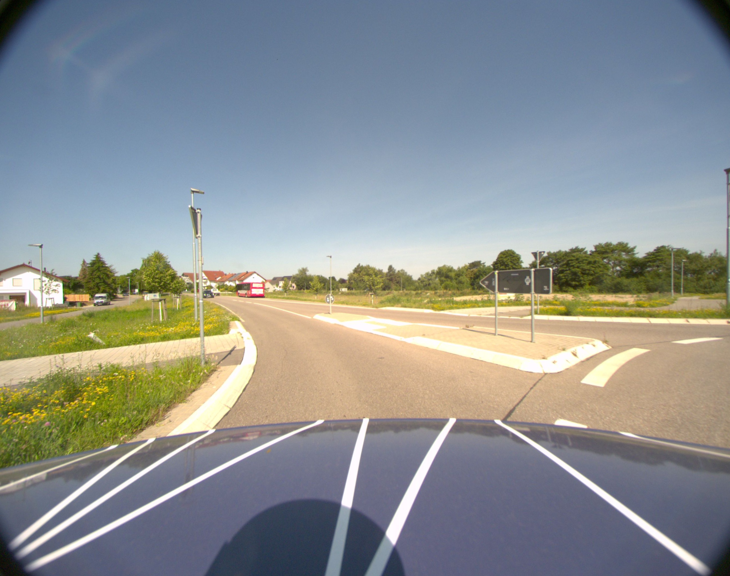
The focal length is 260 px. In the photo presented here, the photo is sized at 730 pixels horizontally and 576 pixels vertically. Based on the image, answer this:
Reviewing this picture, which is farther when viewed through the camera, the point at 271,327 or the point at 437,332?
the point at 271,327

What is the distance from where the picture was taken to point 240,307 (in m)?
26.3

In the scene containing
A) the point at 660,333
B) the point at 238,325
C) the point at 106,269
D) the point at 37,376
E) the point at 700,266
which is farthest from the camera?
the point at 106,269

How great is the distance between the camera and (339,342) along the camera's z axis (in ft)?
27.7

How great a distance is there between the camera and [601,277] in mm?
60773

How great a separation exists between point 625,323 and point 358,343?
35.6 feet

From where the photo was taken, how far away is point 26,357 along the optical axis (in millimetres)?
7019

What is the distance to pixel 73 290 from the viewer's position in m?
68.1

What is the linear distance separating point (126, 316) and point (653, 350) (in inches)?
1304

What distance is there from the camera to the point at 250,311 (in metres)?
21.7

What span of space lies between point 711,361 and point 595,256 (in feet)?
255

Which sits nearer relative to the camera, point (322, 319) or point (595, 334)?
point (595, 334)

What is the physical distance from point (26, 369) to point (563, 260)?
327 feet

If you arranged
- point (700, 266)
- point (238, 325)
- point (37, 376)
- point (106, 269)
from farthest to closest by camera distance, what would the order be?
point (106, 269) → point (700, 266) → point (238, 325) → point (37, 376)

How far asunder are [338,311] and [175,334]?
10.7m

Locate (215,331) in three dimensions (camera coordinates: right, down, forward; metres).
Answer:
(-6.00, 1.63, 10.21)

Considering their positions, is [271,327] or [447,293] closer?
[271,327]

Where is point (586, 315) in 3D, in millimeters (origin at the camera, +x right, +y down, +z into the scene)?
(9518, 1081, 11091)

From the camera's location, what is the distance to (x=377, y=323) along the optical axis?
12.7 m

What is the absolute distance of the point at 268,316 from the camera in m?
17.3

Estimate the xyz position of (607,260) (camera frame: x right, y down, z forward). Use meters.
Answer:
(62.06, -7.87, 66.05)

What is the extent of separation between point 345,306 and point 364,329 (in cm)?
1220

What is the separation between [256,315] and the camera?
18291mm
